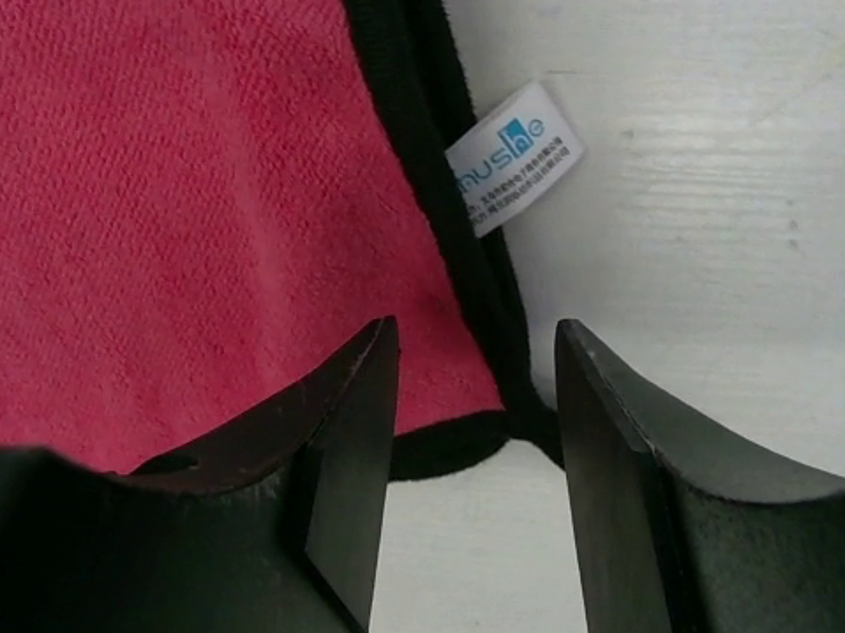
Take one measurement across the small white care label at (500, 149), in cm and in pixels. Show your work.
Actual size: about 2.1 cm
Edge pixels: (479, 123), (537, 196)
Size in the image = sqrt((537 - 479)^2 + (196 - 123)^2) = 93 px
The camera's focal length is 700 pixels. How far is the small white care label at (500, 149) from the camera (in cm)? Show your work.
Depth = focal length * actual size / size in the image = 700 * 2.1 / 93 = 15.8 cm
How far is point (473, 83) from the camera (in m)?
0.151
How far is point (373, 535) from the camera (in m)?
0.115
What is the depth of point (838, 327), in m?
0.170
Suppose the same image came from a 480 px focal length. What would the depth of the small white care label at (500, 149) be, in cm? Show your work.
Depth = focal length * actual size / size in the image = 480 * 2.1 / 93 = 10.8 cm
